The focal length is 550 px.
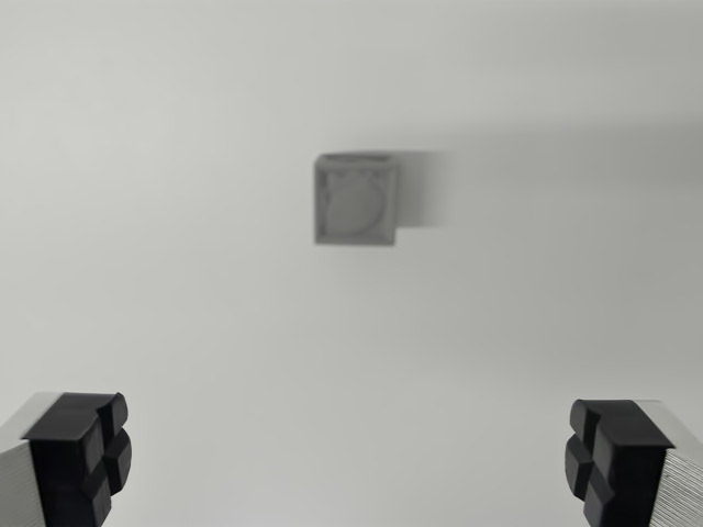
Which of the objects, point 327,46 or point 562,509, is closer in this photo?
point 327,46

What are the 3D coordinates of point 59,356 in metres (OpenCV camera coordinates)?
(-0.236, 0.072, 0.441)

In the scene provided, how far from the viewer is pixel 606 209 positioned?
0.406 metres

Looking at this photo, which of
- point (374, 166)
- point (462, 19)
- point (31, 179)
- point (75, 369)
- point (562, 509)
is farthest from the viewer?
point (562, 509)

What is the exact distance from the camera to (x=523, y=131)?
392 mm

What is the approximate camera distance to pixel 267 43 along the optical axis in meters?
0.377

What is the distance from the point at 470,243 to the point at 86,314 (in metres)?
0.299

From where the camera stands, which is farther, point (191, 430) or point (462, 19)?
point (191, 430)

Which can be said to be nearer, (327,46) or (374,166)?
(374,166)

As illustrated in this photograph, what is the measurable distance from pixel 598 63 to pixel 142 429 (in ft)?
1.450

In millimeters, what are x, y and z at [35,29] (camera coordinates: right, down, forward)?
(-217, -159, 375)

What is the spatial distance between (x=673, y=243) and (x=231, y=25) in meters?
0.351

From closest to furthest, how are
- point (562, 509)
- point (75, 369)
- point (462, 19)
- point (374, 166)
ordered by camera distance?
point (374, 166)
point (462, 19)
point (75, 369)
point (562, 509)

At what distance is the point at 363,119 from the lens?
1.281 ft

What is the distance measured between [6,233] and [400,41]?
12.50 inches

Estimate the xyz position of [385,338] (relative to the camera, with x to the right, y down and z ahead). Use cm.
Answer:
(2.0, 5.8, 43.6)

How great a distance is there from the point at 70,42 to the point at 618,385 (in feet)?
1.559

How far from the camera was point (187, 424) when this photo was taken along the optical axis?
1.501 feet

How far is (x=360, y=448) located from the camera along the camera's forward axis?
0.463 m

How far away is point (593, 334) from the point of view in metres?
0.433

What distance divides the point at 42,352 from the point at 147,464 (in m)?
0.125

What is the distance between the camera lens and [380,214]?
14.09 inches

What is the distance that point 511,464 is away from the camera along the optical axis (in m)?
0.465
